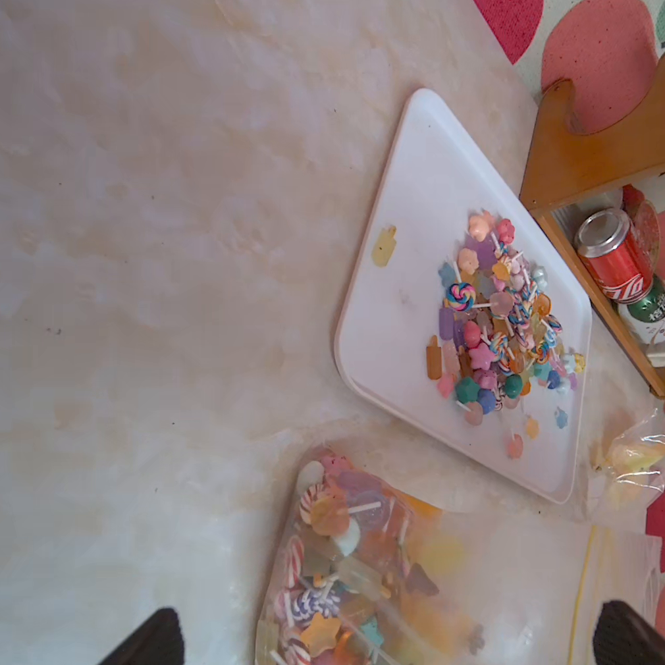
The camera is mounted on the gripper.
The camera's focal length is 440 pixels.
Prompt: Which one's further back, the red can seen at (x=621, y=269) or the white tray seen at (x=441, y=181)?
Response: red can

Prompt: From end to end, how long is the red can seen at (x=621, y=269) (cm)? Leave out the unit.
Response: 12.2

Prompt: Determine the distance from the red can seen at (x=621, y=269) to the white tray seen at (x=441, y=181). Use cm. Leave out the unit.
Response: 27.9

